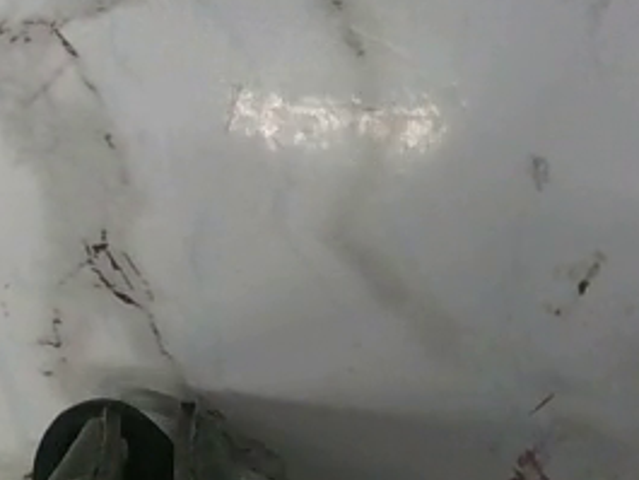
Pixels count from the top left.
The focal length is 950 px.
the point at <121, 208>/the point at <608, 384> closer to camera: The point at <608, 384>
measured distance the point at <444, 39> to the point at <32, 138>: 7 centimeters
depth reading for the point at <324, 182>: 13 centimeters
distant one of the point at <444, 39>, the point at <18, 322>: The point at <18, 322>
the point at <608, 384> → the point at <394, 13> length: 5 centimeters
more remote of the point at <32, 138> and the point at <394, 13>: The point at <32, 138>
